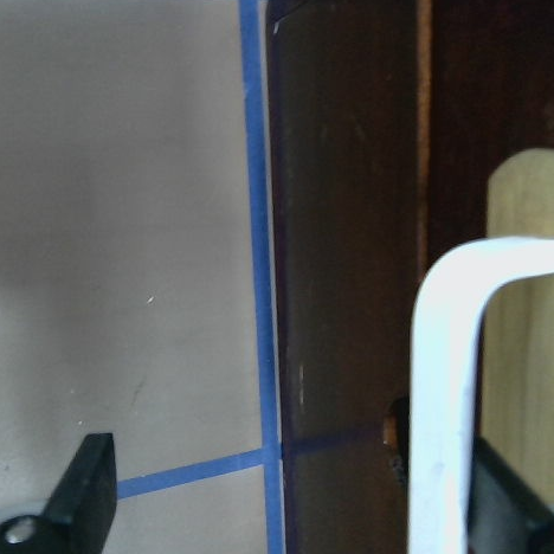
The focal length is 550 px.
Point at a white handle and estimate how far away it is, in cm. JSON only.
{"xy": [461, 282], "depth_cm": 12.2}
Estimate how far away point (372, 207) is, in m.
0.198
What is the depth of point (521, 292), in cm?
13.6
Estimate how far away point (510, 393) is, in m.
0.143
